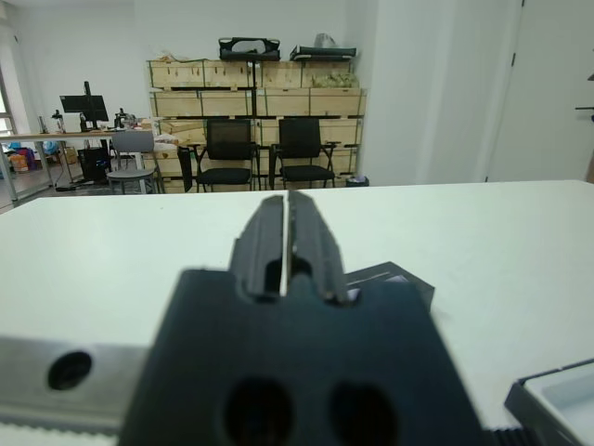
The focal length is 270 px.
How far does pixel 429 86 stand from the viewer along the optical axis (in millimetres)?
2330

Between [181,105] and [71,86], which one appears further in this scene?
[71,86]

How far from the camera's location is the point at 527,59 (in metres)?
1.98

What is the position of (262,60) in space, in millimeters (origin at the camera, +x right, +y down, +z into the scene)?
(-203, -1581, 2637)

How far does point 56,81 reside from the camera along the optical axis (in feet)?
10.64

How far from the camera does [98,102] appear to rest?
3.01 metres

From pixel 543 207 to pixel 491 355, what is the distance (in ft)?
1.67

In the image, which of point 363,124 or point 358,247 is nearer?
point 358,247

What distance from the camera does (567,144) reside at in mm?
1791

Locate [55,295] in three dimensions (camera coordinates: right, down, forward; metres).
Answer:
(-0.238, 0.073, 0.282)

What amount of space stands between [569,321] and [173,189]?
2.86 meters

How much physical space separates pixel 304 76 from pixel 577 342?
9.690 ft

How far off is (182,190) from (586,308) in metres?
2.80

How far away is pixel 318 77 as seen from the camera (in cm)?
272.2

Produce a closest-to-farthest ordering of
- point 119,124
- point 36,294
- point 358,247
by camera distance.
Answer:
point 36,294 < point 358,247 < point 119,124

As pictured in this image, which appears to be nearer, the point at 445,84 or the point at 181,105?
the point at 445,84

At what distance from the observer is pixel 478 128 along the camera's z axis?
7.648 feet

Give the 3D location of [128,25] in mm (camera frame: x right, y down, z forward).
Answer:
(-1753, -2257, 3052)

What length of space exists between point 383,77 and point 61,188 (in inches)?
153.24

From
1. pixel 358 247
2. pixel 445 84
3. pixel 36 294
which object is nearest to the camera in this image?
pixel 36 294

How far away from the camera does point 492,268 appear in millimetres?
322

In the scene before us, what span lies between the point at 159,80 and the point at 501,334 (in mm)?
3257

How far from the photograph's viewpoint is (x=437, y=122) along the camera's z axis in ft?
7.81
